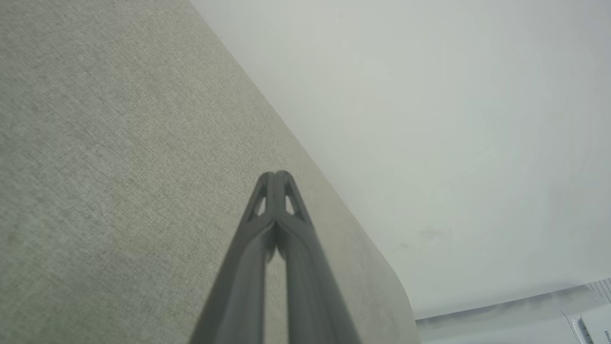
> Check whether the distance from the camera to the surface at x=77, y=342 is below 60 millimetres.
No
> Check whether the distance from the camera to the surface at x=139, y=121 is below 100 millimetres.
No
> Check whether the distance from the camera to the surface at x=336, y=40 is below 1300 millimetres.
Yes
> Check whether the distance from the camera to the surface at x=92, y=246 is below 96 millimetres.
No
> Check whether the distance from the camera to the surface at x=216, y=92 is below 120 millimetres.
No
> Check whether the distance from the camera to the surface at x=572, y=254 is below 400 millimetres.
No
